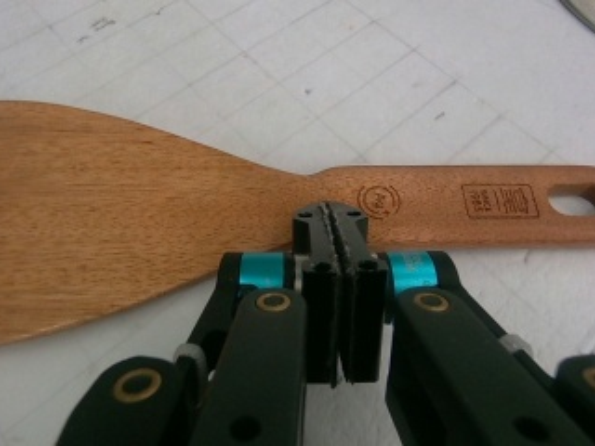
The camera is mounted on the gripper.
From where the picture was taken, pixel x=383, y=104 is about 13.9 cm away.
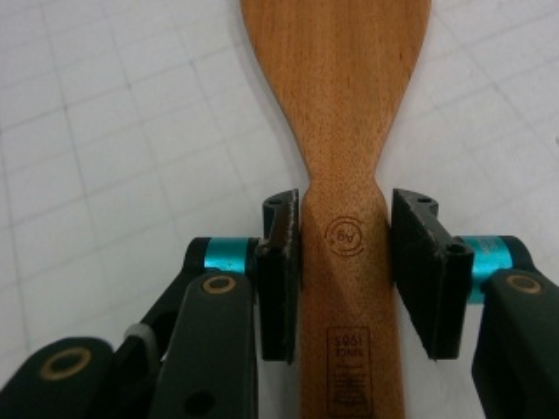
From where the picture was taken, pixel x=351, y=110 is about 11.1 cm away.
